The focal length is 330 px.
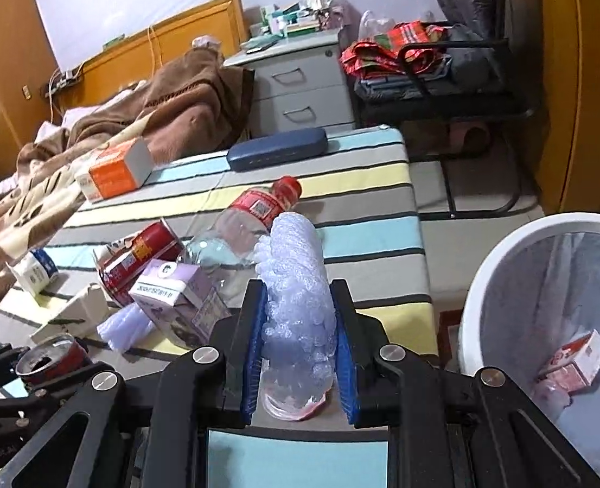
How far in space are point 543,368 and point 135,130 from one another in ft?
3.50

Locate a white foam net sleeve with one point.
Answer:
(297,283)

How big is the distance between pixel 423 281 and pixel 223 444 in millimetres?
186

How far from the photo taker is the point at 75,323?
26.6 cm

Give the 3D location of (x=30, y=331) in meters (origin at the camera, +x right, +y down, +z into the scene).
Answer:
(-0.330, 0.120, 0.304)

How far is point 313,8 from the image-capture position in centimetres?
98.3

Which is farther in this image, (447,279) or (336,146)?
(447,279)

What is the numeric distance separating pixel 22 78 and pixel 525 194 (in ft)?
8.62

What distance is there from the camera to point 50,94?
57.33 inches

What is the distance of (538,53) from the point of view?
2.038ft

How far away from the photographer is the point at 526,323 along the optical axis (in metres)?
0.27

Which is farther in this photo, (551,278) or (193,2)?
(193,2)

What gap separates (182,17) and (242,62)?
632 millimetres

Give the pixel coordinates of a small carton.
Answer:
(574, 356)

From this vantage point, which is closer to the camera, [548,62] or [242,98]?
[548,62]

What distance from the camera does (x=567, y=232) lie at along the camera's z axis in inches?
9.03

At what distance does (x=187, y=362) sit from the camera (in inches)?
3.01

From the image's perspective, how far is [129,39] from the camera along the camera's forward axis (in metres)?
1.31

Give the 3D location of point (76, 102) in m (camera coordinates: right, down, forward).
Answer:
(-1.386, -0.838, 1.587)
